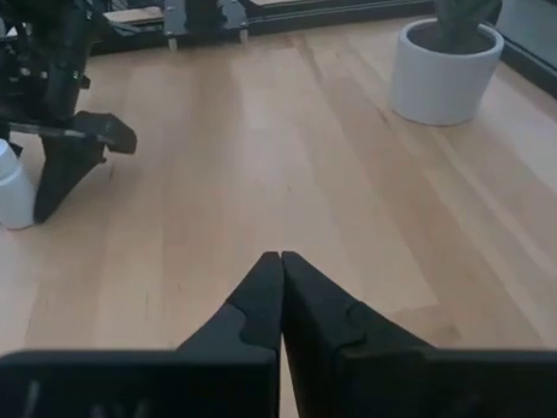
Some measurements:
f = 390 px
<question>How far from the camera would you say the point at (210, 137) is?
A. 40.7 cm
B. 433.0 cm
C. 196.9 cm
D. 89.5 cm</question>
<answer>A</answer>
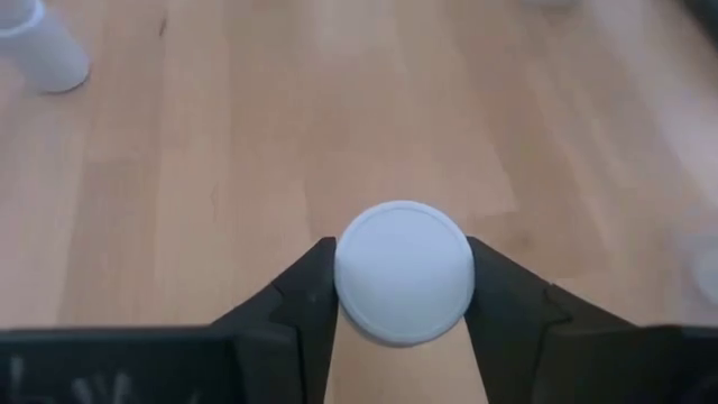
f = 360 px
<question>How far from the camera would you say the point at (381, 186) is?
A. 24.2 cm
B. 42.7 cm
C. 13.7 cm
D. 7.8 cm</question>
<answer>A</answer>
